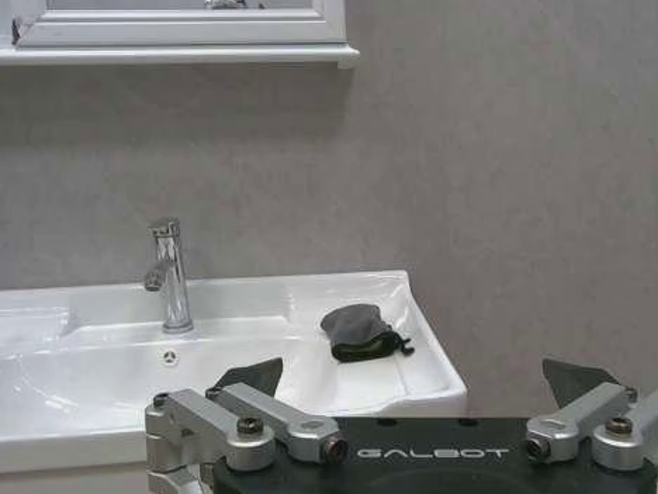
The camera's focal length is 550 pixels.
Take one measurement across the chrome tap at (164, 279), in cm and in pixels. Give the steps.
Real size ≈ 19.3 cm
Opposite edges: (157, 222), (172, 333)
Size in pixels = √((172 − 157)² + (333 − 222)²) = 112 px
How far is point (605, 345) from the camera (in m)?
1.111
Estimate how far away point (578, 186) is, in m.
1.047
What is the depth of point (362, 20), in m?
0.949
